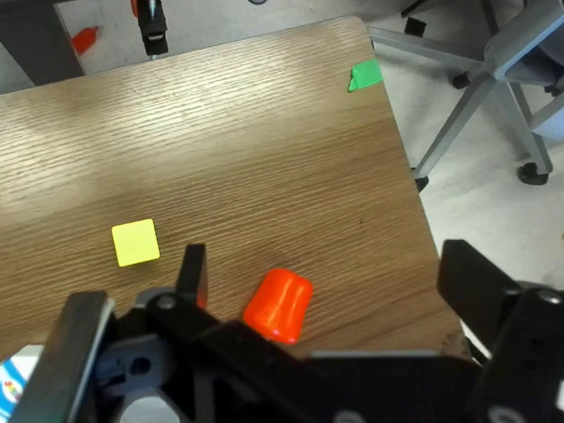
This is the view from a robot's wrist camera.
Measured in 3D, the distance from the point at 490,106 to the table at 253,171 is 45.5 in.
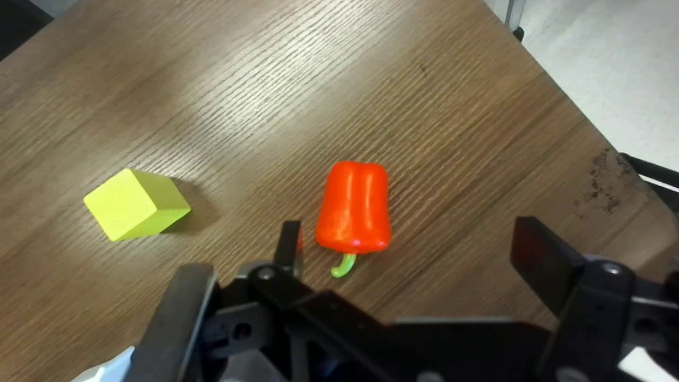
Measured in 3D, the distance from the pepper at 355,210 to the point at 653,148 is 44.6 in.
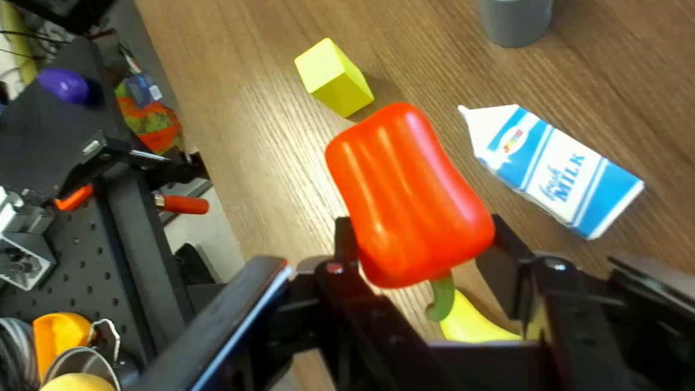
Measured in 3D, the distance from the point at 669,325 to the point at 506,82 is 9.2 in.
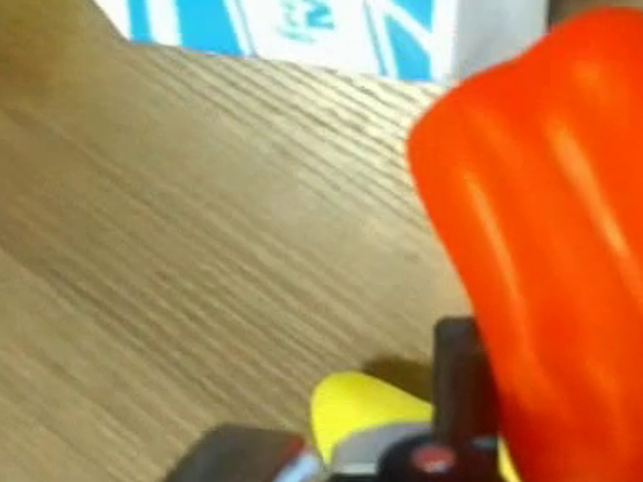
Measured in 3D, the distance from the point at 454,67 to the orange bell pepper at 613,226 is 2.9 in.
